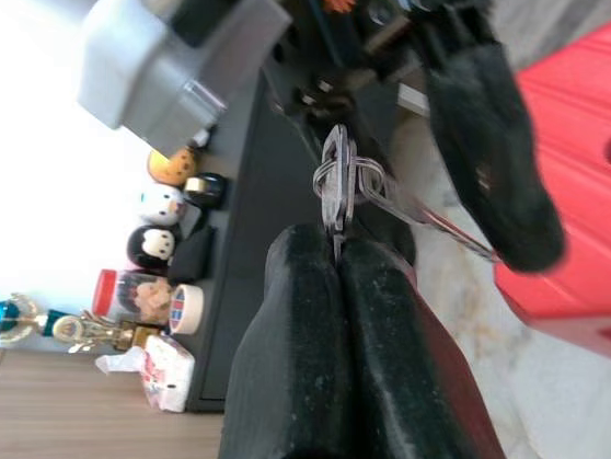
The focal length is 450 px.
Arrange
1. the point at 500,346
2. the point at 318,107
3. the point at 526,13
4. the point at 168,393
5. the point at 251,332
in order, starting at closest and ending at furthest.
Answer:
the point at 251,332 < the point at 318,107 < the point at 168,393 < the point at 500,346 < the point at 526,13

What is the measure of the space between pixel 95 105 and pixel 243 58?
0.04m

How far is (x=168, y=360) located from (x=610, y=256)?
684 millimetres

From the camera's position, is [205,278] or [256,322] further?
[205,278]

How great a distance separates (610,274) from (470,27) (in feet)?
1.03

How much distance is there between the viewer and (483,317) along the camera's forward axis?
0.94m

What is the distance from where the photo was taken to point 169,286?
954 millimetres

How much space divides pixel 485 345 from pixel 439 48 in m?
0.93

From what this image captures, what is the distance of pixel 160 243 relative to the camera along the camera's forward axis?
40.20 inches

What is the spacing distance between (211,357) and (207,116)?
75.1cm

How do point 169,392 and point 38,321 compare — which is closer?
point 169,392

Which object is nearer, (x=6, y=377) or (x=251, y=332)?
(x=251, y=332)

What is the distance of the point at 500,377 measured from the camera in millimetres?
880

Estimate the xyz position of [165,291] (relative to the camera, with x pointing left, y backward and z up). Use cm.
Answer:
(29.9, -94.6, -13.4)

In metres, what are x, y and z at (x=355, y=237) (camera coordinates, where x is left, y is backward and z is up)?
(-0.010, -0.090, -0.002)

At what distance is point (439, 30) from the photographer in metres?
0.10

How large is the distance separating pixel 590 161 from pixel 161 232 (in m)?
0.88

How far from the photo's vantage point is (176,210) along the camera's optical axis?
104.0 cm

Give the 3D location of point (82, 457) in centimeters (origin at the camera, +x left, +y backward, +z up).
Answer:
(28.6, -56.7, -29.3)

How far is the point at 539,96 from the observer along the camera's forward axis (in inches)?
16.83

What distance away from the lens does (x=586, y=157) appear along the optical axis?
37.3 cm

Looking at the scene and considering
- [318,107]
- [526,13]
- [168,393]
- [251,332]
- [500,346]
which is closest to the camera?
[251,332]

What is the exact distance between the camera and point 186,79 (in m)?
0.10
